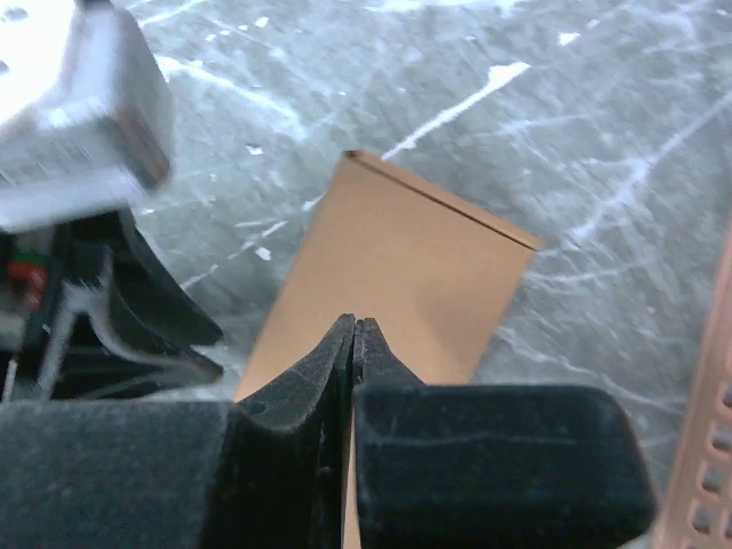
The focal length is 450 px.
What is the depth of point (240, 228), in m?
0.258
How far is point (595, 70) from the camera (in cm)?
23.3
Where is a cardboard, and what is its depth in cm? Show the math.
Position in the image: (397, 252)
Opposite edges: (291, 271), (479, 360)
Apparent span = √((479 − 291)² + (360 − 271)²) = 208 px
Physical span ≈ 11.1 cm
Distance = focal length × physical span / apparent span = 450 × 11.1 / 208 = 24.0 cm
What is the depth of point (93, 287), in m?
0.136
